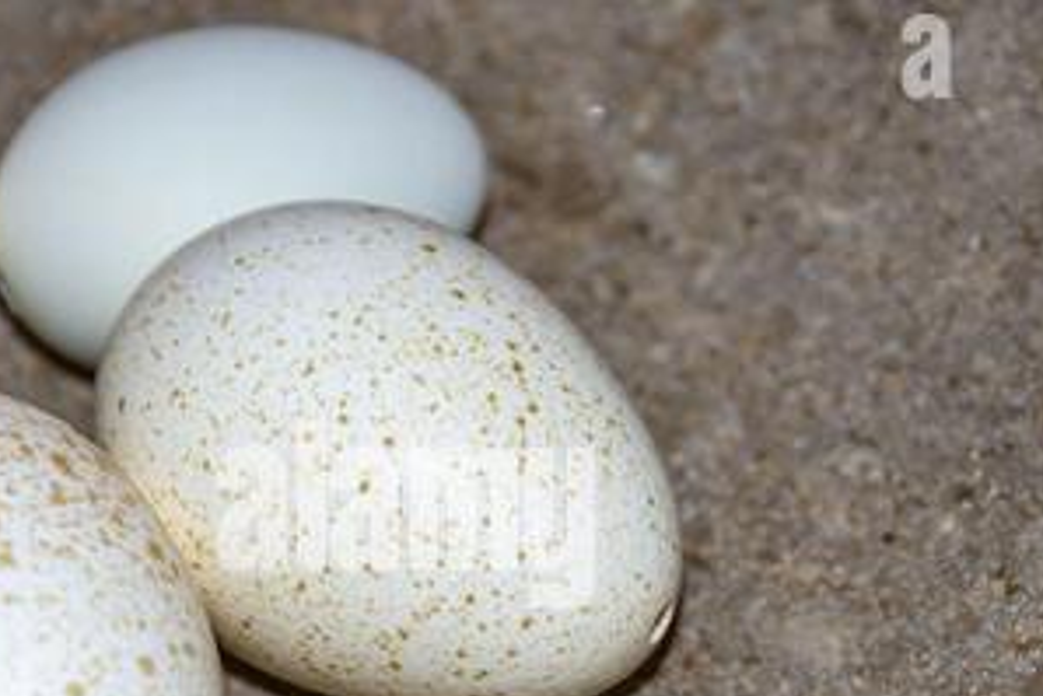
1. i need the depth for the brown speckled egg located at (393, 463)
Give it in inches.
14.1 inches
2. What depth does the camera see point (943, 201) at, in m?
0.411 metres
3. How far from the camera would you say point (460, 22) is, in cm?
44.8 centimetres
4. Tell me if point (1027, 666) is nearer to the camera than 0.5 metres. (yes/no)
yes
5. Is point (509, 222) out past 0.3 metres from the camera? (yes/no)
yes
